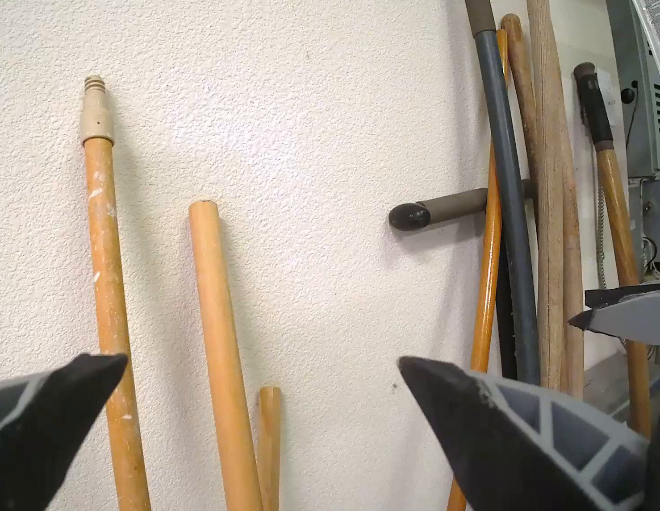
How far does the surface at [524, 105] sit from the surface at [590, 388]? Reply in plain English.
About 574 mm, straight-line.
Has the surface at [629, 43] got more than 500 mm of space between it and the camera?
yes
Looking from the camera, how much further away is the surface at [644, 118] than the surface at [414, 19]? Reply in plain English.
The surface at [644, 118] is farther by 578 mm.
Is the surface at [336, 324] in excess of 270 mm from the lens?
yes
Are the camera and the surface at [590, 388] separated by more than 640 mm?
yes
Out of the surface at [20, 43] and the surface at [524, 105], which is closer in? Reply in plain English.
That's the surface at [20, 43].
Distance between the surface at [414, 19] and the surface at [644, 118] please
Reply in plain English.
Just about 963 mm.
